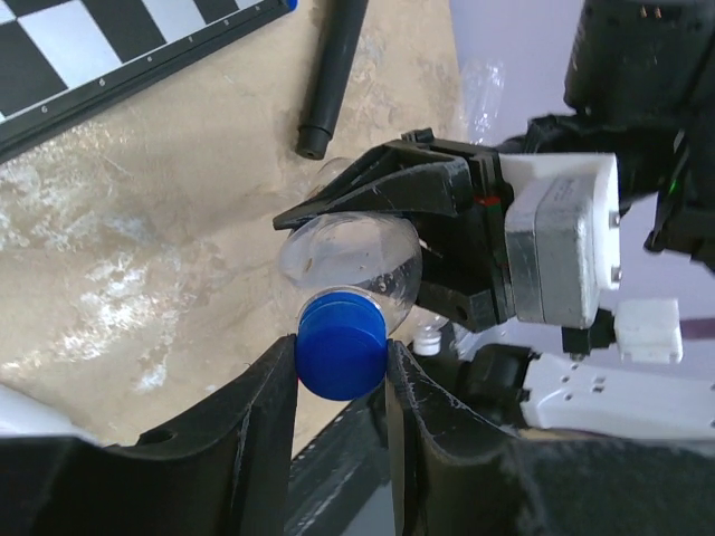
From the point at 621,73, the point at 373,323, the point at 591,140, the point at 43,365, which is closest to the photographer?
the point at 373,323

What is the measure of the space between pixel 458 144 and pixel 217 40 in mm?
198

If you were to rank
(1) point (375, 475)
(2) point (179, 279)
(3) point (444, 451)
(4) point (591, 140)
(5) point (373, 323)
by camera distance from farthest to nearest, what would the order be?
(1) point (375, 475) → (2) point (179, 279) → (4) point (591, 140) → (5) point (373, 323) → (3) point (444, 451)

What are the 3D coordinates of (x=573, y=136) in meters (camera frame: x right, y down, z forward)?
(0.106, -0.068, 0.218)

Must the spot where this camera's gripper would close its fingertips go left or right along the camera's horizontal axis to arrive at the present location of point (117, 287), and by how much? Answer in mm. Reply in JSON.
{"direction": "left", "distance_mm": 147}

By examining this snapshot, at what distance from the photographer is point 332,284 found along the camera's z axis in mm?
179

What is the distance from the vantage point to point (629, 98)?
0.192m

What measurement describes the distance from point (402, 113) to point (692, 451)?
1.748ft

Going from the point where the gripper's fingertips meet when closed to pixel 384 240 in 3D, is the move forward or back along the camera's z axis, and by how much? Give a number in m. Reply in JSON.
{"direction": "forward", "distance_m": 0.043}

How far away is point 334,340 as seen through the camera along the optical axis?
129 millimetres

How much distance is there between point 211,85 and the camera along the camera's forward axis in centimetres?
32.0

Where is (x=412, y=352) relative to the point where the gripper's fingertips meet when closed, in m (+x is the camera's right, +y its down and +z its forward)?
(0.068, 0.076, 0.396)

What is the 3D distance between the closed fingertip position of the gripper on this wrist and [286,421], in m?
0.044

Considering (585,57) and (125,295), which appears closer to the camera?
(585,57)

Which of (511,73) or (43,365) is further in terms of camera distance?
(511,73)

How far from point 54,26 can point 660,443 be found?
30.0 centimetres

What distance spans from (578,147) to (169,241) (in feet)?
0.846

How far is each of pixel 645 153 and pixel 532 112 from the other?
1.512 feet

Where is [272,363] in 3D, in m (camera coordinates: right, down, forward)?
(-0.024, 0.024, 0.113)

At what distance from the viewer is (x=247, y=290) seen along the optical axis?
1.152ft

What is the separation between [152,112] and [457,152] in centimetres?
20.8

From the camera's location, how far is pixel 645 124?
200mm

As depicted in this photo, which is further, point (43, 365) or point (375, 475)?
point (375, 475)

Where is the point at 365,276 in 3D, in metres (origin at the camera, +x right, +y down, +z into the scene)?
(0.000, 0.002, 0.182)

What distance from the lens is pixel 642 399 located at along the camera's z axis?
384 millimetres

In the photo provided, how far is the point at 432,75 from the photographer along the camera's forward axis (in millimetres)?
582

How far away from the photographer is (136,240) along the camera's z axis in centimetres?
28.1
